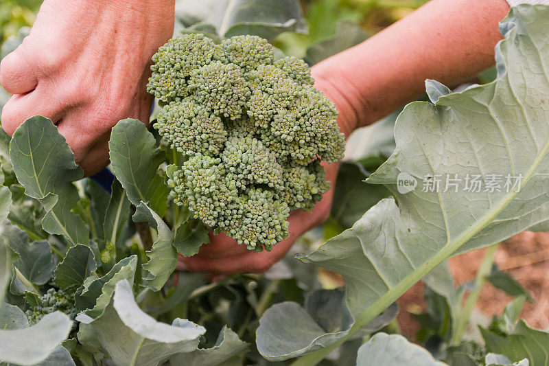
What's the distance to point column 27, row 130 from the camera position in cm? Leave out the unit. 42.7
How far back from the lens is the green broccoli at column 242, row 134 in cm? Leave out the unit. 45.3
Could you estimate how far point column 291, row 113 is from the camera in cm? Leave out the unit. 44.3
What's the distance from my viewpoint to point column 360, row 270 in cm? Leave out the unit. 47.9
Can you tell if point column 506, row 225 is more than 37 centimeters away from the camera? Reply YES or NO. YES
